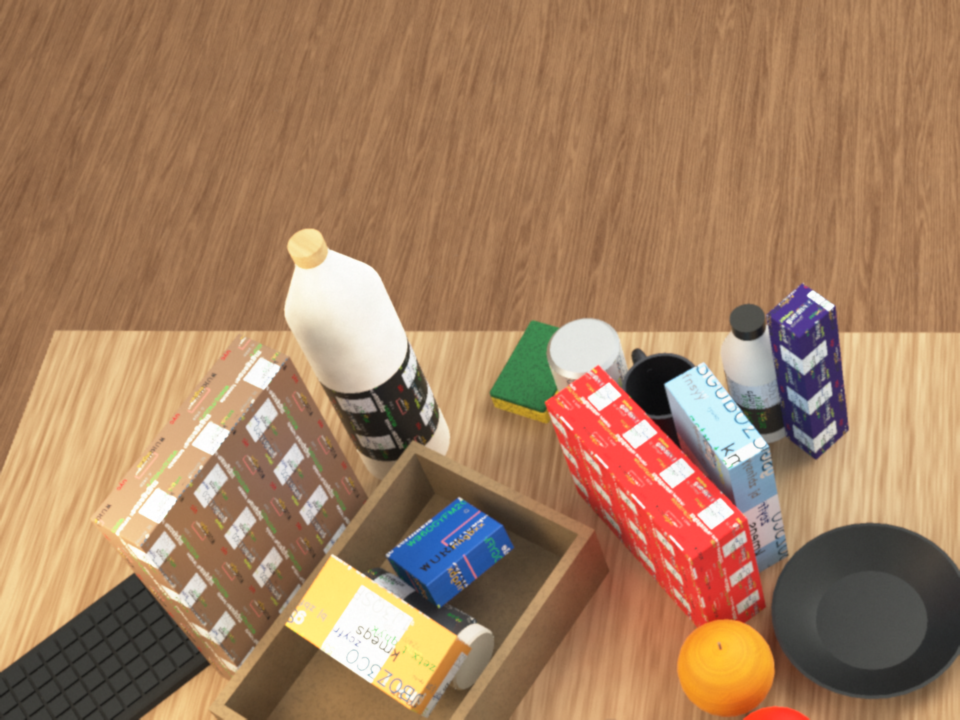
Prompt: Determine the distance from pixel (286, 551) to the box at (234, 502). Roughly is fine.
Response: around 11 cm

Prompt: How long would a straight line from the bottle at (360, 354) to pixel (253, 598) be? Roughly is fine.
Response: around 23 cm

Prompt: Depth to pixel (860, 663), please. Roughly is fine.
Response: around 139 cm

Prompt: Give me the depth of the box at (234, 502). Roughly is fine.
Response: around 136 cm

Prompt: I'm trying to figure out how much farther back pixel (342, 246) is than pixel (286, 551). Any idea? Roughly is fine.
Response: around 142 cm

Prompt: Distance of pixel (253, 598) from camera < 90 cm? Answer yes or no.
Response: no

